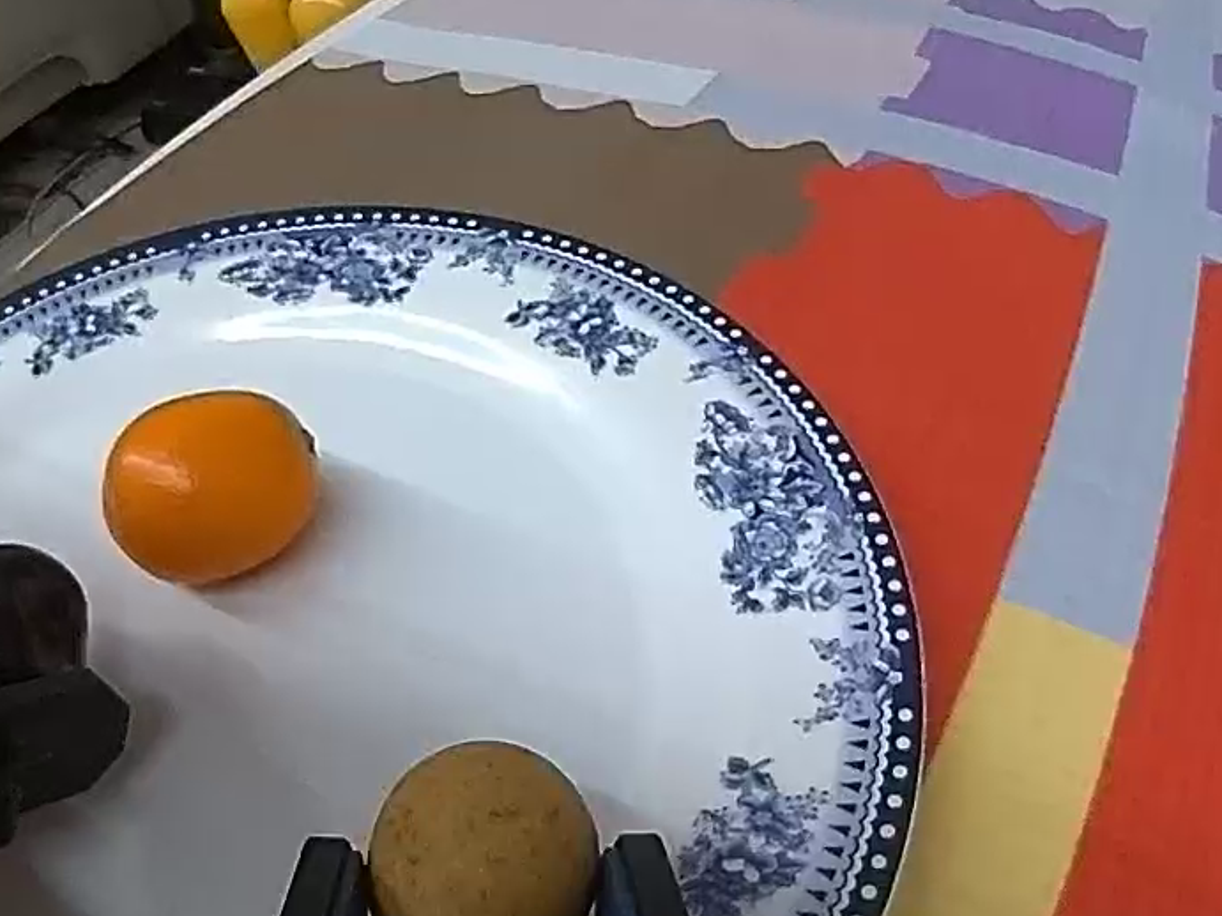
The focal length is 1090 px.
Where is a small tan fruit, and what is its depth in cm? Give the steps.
Location: (487, 846)
Endpoints: (368, 867), (595, 867)
Size in pixels = 595 - 368 = 227 px
Real size: about 2.4 cm
Distance = focal length * real size / size in pixels = 1090 * 2.4 / 227 = 11.5 cm
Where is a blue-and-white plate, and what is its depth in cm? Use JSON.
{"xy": [596, 534], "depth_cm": 17.4}
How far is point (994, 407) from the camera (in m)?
0.188
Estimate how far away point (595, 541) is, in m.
0.172
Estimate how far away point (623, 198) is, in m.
0.242
